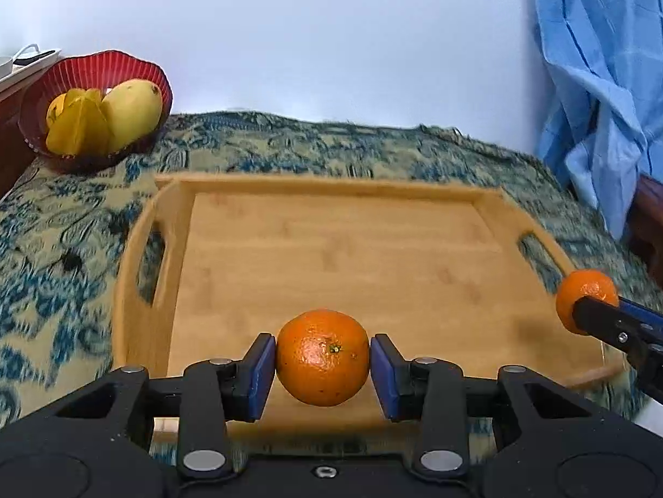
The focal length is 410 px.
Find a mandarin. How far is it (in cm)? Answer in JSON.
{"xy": [321, 365], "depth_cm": 13.2}
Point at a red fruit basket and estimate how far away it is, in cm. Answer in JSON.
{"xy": [55, 82], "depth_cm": 44.9}
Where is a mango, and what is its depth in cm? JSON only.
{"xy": [131, 106], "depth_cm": 41.6}
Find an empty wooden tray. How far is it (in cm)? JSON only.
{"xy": [490, 199], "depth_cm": 41.8}
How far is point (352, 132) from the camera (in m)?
0.616
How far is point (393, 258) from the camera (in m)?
0.339
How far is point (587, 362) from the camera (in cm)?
25.7
